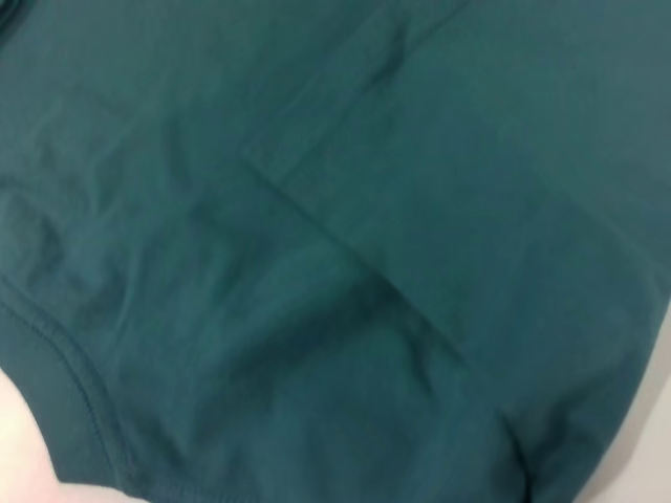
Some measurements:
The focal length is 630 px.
Prompt: Is distance camera to point (323, 65) smaller than 10 centimetres?
Response: No.

Prompt: Can you tell how far point (395, 111) is from the camera? Roughly is fine. Reply in plain English.
Response: Point (395, 111) appears at a camera distance of 25 centimetres.

Prompt: Depth reading at point (334, 89)? Roughly is fine. Reply in plain English.
Response: From where the picture was taken, point (334, 89) is about 25 centimetres away.

